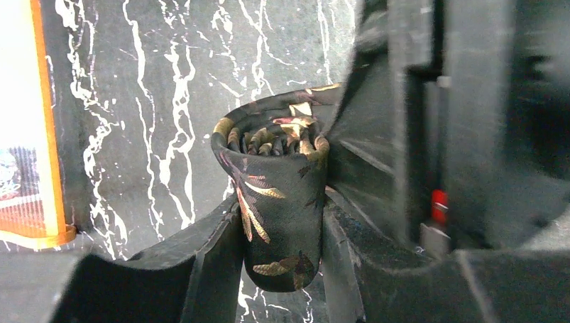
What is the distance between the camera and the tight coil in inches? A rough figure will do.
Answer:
4 inches.
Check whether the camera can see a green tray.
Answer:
No.
